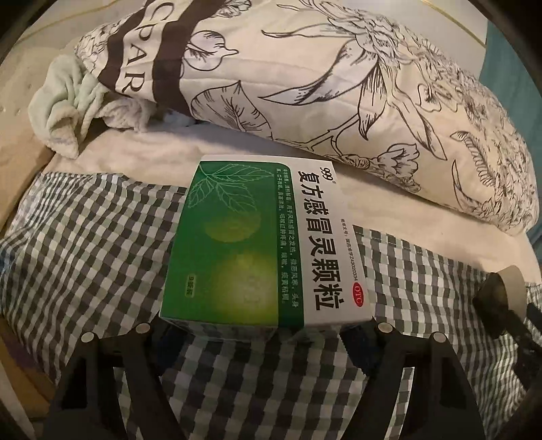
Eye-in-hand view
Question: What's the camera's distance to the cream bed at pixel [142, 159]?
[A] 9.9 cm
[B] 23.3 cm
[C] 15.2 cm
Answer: B

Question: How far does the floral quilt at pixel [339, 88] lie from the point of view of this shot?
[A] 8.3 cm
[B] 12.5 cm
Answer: B

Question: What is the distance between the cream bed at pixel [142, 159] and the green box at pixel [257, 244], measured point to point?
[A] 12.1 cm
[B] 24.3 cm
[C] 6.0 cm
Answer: B

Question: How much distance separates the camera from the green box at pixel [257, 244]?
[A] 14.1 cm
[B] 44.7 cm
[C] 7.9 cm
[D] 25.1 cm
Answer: C

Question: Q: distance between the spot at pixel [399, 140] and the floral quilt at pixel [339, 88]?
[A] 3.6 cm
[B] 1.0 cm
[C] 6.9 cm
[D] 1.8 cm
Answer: C

